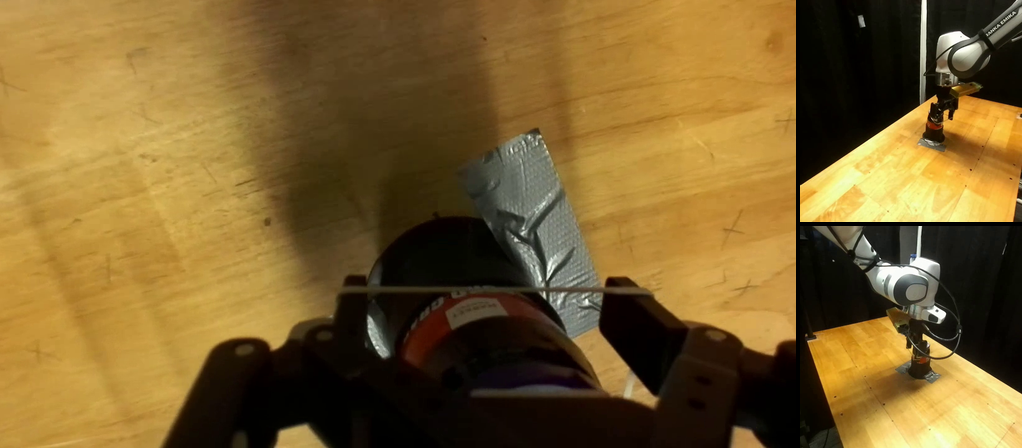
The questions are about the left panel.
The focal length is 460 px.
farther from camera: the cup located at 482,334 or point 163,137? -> point 163,137
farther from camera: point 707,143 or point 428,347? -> point 707,143
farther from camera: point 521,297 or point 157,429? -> point 157,429
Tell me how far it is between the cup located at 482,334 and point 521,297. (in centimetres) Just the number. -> 3.8
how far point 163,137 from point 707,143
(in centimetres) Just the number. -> 29.2
